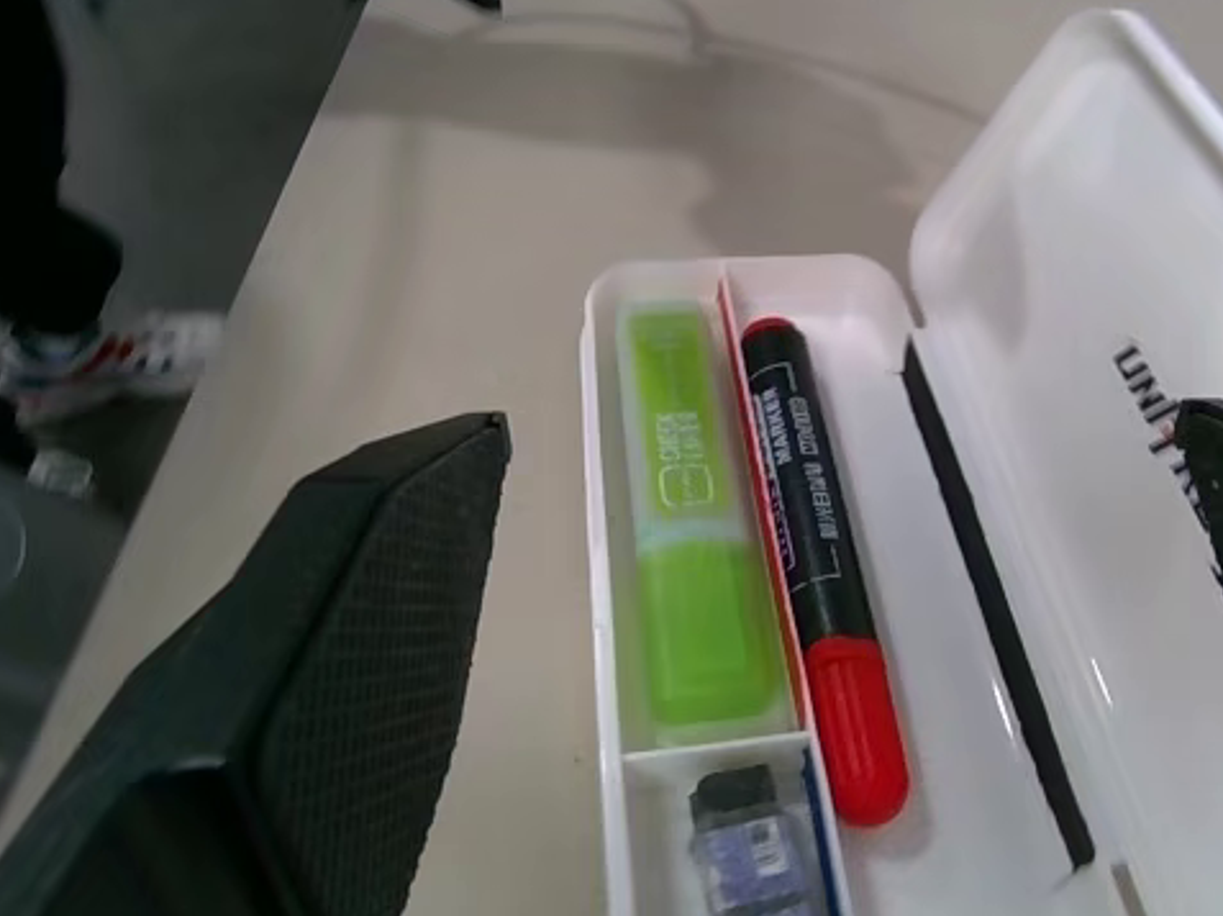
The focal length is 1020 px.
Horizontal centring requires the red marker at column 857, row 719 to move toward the left.
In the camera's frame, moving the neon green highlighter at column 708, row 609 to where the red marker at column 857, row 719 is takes 1.2 in right, 0.7 in down and 0.6 in back.
